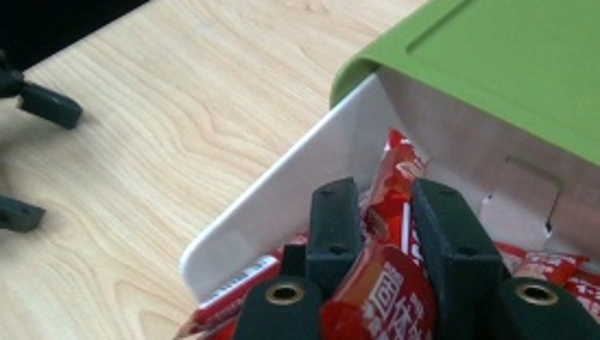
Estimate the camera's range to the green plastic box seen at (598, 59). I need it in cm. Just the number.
16.8
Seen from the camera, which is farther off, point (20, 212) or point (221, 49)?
point (221, 49)
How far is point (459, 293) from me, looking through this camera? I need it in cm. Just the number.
7.6
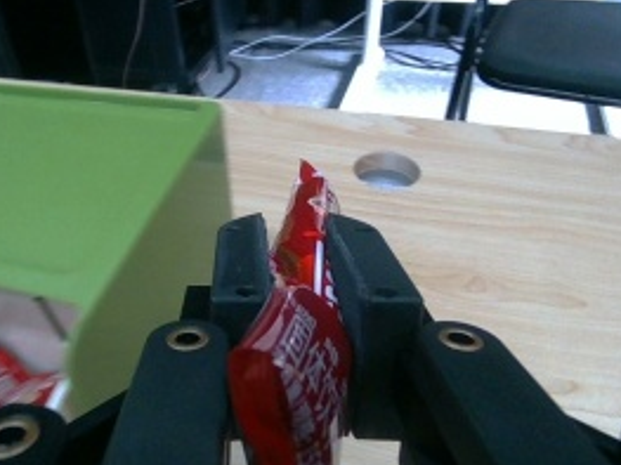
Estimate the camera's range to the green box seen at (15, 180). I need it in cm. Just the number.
18.6
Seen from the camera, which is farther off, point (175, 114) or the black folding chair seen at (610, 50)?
black folding chair seen at (610, 50)
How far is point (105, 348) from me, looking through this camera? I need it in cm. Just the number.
14.8
